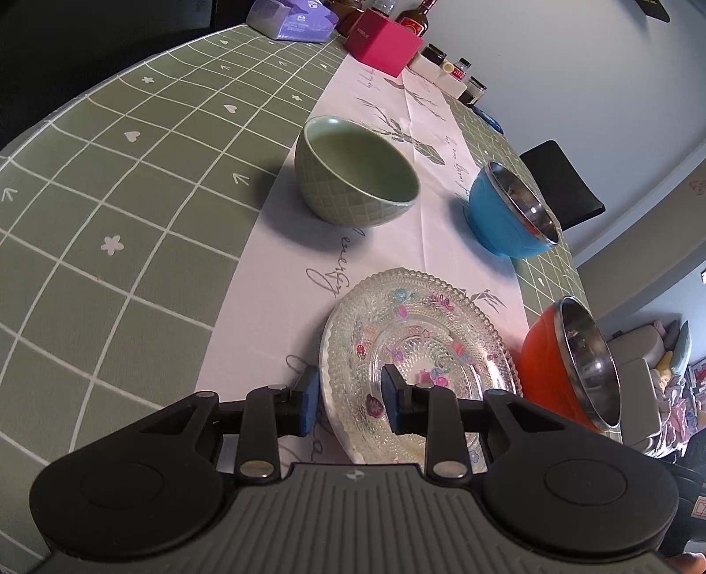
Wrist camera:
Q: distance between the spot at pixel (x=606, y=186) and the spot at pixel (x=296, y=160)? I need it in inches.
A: 60.8 in
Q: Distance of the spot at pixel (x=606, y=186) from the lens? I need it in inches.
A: 43.8 in
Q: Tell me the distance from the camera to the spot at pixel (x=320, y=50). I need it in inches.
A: 20.0 in
